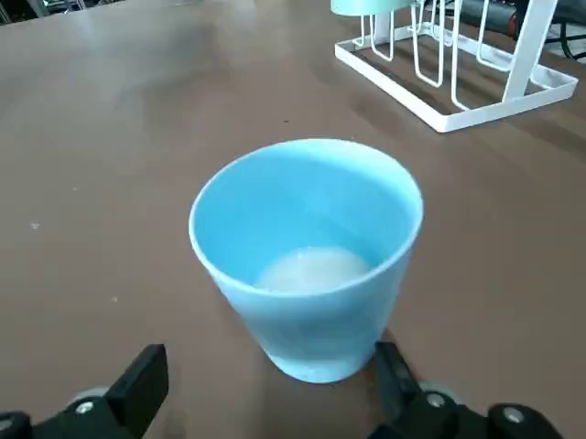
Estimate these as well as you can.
- Please work out how wide the blue ceramic cup at (308, 261) is.
- 76 mm
- How far does the blue ceramic cup at (308, 261) lie from the point of view of this shot?
- 174 mm
